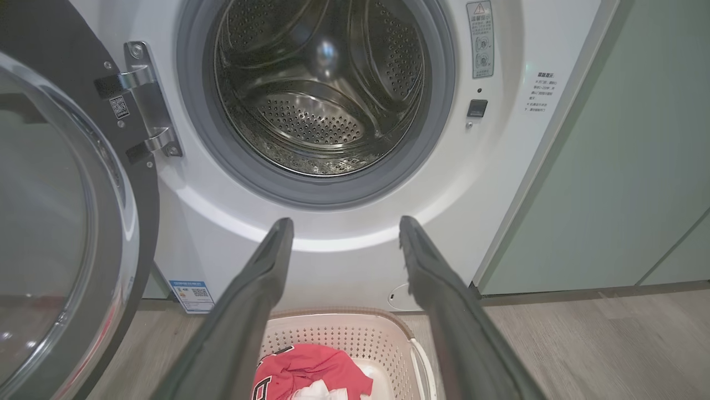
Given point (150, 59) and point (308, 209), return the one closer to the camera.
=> point (150, 59)
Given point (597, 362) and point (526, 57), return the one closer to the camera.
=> point (526, 57)
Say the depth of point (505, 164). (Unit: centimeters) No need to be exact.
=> 38 cm
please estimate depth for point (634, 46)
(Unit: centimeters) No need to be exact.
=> 30 cm
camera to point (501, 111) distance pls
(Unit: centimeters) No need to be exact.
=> 34 cm
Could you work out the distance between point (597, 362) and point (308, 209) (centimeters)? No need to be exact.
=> 70 cm
